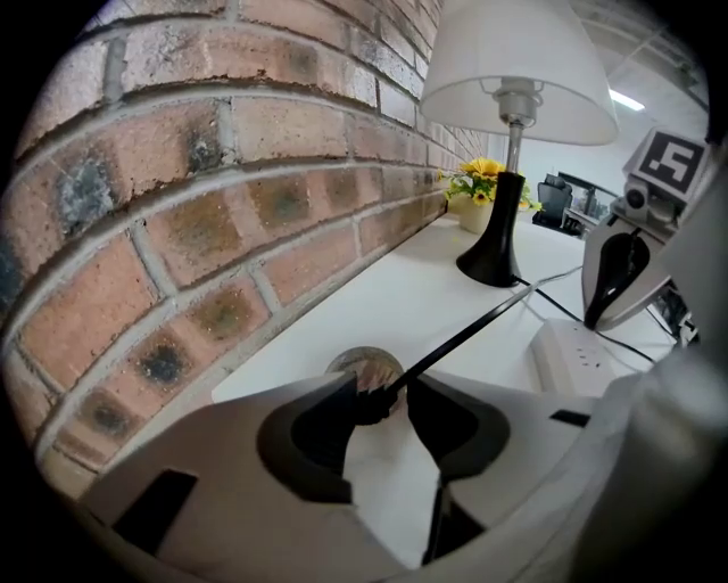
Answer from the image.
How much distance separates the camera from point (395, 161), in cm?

22.1

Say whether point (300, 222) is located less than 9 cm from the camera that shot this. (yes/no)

No

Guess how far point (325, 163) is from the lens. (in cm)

13.5

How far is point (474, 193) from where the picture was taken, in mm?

304

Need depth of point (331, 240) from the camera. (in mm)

174

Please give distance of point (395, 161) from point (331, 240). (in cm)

16.3

